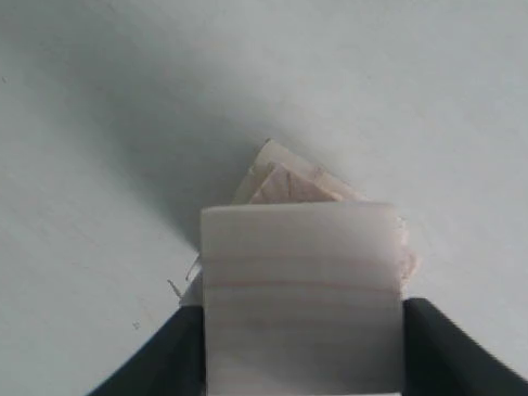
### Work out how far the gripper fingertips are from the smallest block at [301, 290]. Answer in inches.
0.6 in

